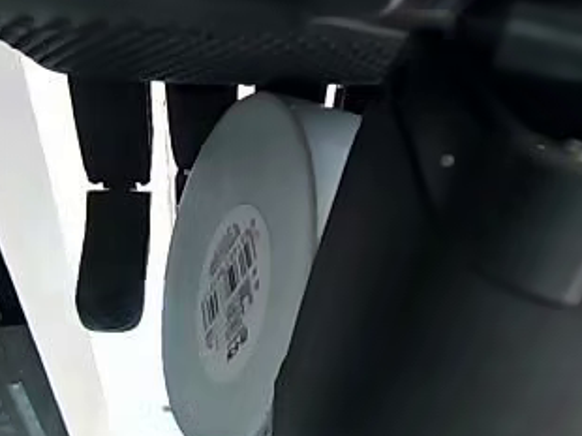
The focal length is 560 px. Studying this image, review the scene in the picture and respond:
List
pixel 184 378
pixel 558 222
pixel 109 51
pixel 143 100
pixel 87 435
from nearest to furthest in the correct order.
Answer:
pixel 558 222
pixel 109 51
pixel 184 378
pixel 143 100
pixel 87 435

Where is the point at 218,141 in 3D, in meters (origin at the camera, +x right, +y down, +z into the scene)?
(-0.014, -0.015, 0.112)

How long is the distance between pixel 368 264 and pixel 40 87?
0.885 ft

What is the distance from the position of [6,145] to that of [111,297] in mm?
181

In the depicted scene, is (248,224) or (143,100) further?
(143,100)

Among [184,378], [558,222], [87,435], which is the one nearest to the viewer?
[558,222]

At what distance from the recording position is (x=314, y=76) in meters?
0.094

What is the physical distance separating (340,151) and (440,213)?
3.8cm

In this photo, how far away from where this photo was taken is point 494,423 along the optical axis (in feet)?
0.169

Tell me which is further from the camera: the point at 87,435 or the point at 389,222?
the point at 87,435

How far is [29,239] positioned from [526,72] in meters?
0.331

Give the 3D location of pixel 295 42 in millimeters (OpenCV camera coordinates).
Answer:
(1, -24, 78)

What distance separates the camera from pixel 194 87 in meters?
0.133

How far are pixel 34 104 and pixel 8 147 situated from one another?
0.031 m

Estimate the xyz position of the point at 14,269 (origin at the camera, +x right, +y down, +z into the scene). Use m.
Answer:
(-0.175, 0.032, 0.342)

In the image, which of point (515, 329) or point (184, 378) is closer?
point (515, 329)

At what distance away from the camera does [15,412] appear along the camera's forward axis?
53.3 cm

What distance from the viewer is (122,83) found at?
0.126 meters

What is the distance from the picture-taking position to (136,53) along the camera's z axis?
0.271ft

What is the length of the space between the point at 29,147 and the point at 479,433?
0.933ft

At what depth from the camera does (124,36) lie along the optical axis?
7.6 cm

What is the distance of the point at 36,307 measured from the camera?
36.9 centimetres

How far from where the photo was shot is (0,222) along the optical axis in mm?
315
